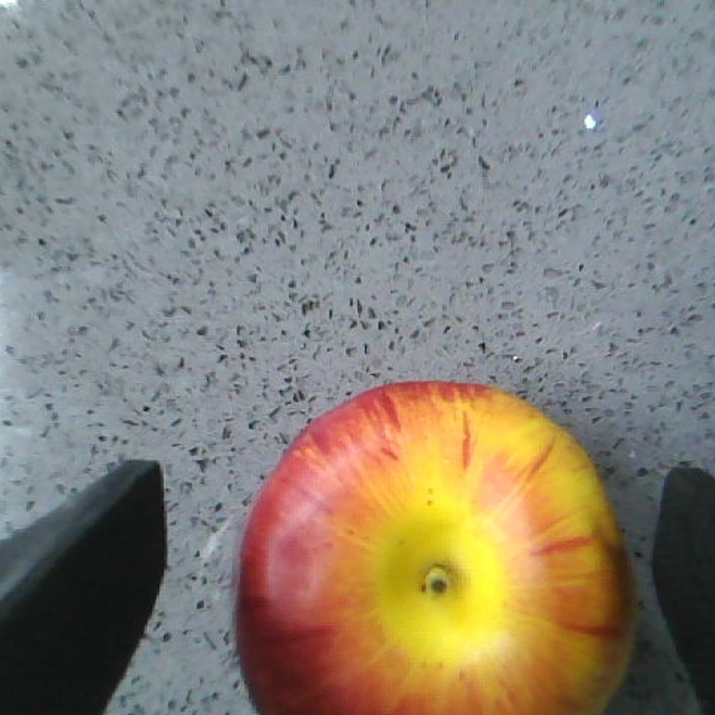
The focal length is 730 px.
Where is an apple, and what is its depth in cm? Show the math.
Position in the image: (434, 569)
Endpoints: (242, 548), (623, 548)
Size in the image = 623 - 242 = 381 px
Actual size ≈ 6.2 cm
Depth = focal length × actual size / size in the image = 730 × 6.2 / 381 = 11.9 cm
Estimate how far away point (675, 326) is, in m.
0.192
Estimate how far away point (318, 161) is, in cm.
19.6
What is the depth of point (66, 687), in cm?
8.7
